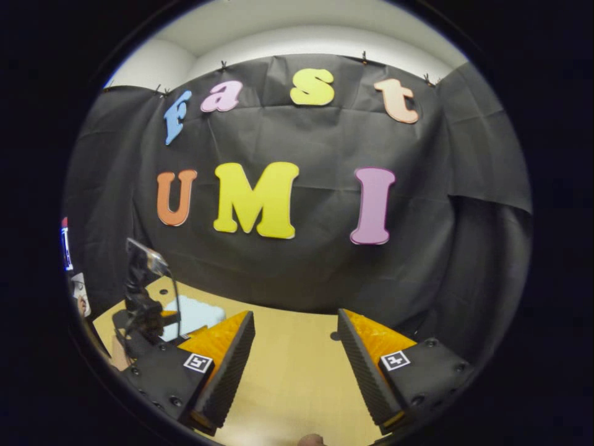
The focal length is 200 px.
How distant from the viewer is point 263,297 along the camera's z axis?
2.950 feet

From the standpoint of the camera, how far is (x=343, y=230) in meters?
0.79

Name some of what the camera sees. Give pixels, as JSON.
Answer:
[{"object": "suitcase", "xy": [193, 313]}]

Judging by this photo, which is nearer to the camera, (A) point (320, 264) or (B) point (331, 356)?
(B) point (331, 356)

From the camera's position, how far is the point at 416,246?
763mm

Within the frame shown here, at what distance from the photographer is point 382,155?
730 mm

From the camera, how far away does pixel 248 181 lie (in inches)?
32.64

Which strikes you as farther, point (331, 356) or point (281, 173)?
point (281, 173)

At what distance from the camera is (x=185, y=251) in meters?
0.96

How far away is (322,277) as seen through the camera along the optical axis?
835 millimetres

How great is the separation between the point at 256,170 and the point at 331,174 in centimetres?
30.5

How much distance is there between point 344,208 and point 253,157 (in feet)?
1.45

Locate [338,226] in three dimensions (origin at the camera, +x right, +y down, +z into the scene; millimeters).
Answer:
(164, 12, 787)

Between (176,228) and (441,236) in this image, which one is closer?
(441,236)

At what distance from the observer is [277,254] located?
2.785 feet

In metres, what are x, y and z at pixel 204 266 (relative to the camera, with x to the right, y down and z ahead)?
(-0.471, 0.239, 0.938)

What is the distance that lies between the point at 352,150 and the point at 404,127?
0.921ft

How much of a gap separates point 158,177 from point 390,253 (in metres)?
1.26
